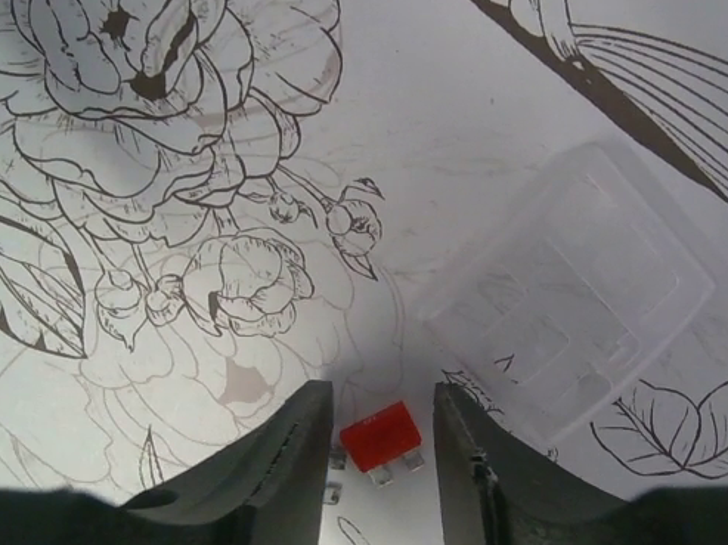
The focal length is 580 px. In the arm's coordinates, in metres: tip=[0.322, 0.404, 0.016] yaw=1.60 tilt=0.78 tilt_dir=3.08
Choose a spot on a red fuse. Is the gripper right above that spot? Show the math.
Red fuse: pixel (384, 436)
Going straight down, the gripper lands at: (368, 391)
Gap right in the image ≈ 0.004 m
Gap up in the image ≈ -0.012 m
Image right, in the arm's axes = (cos(yaw), sin(yaw)) = (cos(1.60), sin(1.60)) = (-0.029, 1.000)
Image up, in the arm's axes = (-sin(yaw), cos(yaw)) = (-1.000, -0.029)
Move = gap right * image right + gap up * image up = 0.004 * (-0.029, 1.000) + (-0.012) * (-1.000, -0.029) = (0.012, 0.004) m
Target = tip + move = (0.322, 0.404) + (0.012, 0.004) = (0.334, 0.408) m
Distance to move = sqrt(0.012^2 + 0.004^2) = 0.013 m
Lined up (within 0.02 m)? 0.013 < 0.02, so yes
